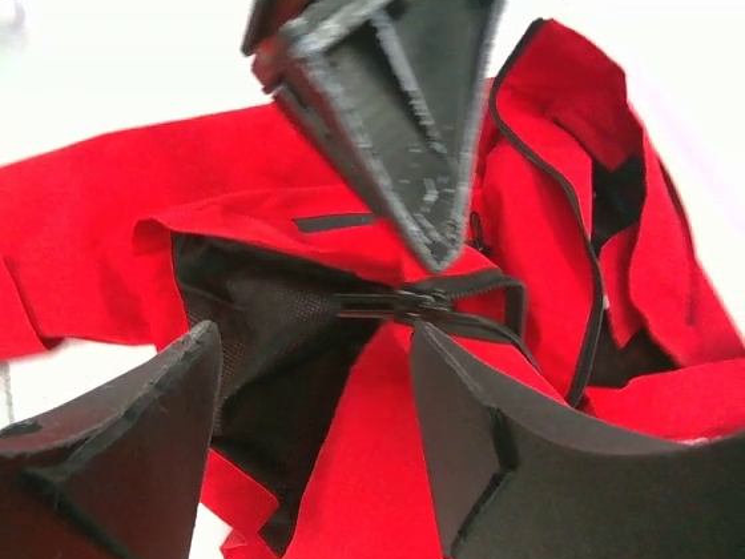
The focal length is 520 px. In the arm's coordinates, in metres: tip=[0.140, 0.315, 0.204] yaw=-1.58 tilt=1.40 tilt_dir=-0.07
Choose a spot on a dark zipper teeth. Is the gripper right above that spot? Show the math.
Dark zipper teeth: pixel (595, 321)
Going straight down, the gripper lands at: (227, 444)
Gap right in the picture ≈ 0.205 m
Gap up in the picture ≈ 0.070 m
Picture right, in the arm's axes = (cos(yaw), sin(yaw)) = (cos(-1.58), sin(-1.58)) = (-0.009, -1.000)
Picture up, in the arm's axes = (-sin(yaw), cos(yaw)) = (1.000, -0.009)
Move = gap right × picture right + gap up × picture up = 0.205 × (-0.009, -1.000) + 0.070 × (1.000, -0.009) = (0.068, -0.206) m
Goal = tip + move = (0.140, 0.315) + (0.068, -0.206) = (0.208, 0.109) m
Distance to move = √(0.068² + (-0.206)²) = 0.217 m
Lined up (within 0.02 m)? 0.217 ≥ 0.02, so no
